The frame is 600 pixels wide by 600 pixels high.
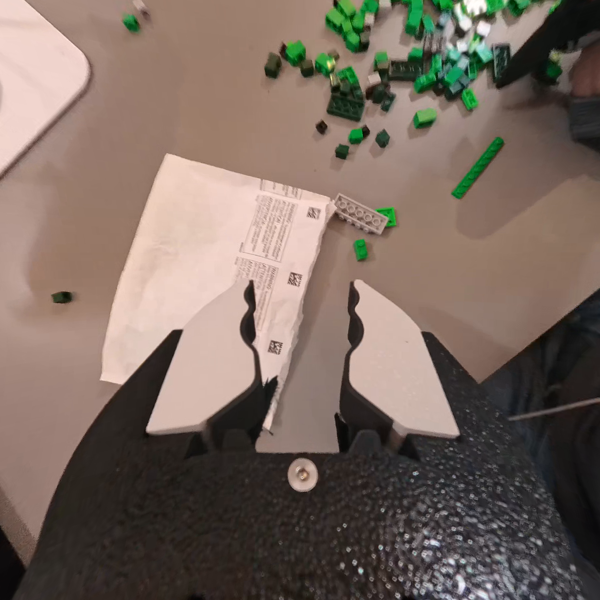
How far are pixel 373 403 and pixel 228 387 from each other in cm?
4.0

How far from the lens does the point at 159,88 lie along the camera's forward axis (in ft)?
0.782

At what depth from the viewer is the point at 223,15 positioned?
241 millimetres

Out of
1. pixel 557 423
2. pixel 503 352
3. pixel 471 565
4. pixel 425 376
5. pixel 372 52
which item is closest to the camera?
pixel 471 565

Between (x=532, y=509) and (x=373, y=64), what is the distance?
318 mm

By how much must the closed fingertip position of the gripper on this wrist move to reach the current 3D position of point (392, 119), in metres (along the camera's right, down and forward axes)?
(0.084, -0.155, 0.086)

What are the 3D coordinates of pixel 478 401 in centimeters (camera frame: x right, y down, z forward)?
(4.8, 2.7, 6.8)

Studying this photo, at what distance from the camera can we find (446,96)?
0.743ft

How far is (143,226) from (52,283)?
112 millimetres

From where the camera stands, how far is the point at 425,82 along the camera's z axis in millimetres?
222

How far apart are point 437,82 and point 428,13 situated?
7.1 cm

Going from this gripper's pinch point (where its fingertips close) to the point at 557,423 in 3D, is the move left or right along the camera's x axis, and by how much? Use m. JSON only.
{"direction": "right", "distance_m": 0.285}

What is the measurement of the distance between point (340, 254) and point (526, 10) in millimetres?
283

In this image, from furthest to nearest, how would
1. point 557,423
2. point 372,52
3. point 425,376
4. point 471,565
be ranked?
point 557,423 → point 372,52 → point 425,376 → point 471,565

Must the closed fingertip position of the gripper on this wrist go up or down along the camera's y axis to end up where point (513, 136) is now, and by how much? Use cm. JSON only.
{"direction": "up", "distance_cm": 13.6}

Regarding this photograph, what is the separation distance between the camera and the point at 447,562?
1.56 inches

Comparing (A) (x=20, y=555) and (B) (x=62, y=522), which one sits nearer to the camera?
(B) (x=62, y=522)

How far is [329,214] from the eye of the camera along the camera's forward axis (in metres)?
0.210

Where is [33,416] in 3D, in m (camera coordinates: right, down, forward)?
(-0.234, 0.102, 0.222)

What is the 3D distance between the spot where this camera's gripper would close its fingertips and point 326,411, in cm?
12.8

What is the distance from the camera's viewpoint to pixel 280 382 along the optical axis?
0.205 m

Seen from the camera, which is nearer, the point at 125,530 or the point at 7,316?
the point at 125,530

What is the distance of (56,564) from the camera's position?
0.137 ft

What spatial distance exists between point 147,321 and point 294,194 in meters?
0.159

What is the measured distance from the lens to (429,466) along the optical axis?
0.177 feet

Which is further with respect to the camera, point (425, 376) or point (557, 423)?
point (557, 423)

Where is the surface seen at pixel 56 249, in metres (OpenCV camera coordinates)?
(-0.224, -0.046, 0.231)
